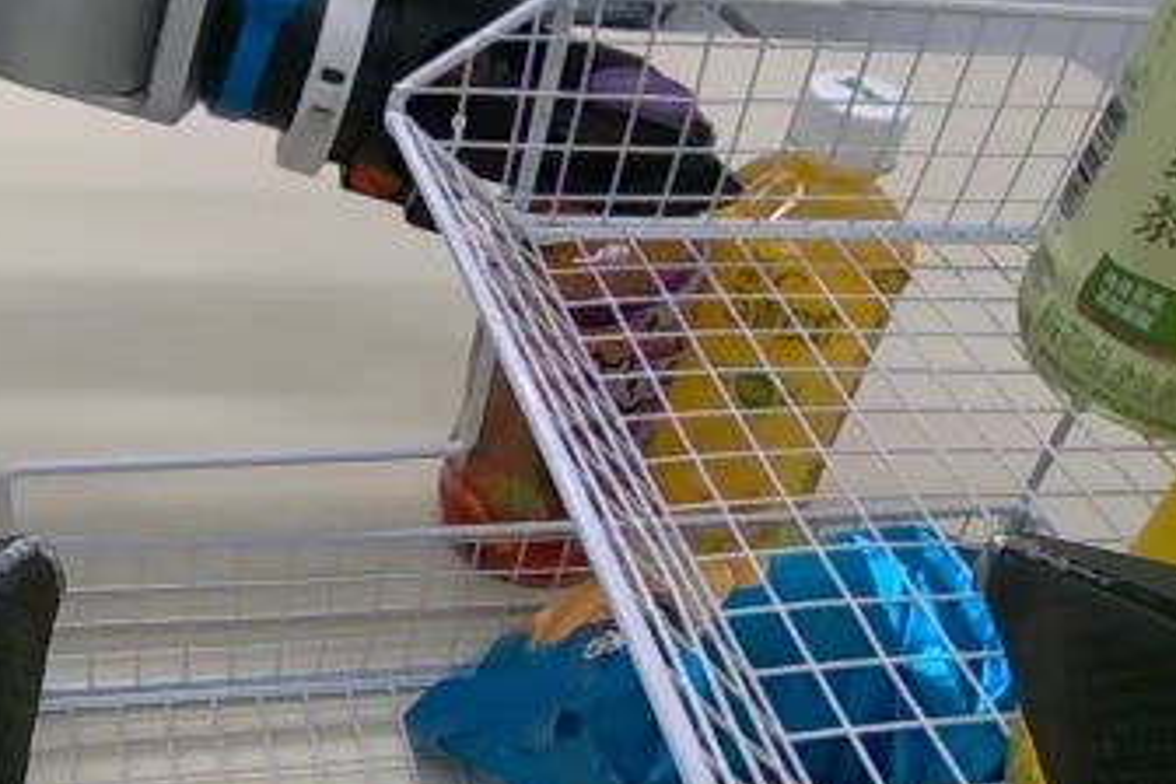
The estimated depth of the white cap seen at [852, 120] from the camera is 34.5 centimeters.
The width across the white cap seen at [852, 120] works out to 2.9 centimeters.
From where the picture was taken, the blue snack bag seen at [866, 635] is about 26.6 centimeters away.
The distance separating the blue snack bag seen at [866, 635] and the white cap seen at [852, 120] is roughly 14.4 centimeters.
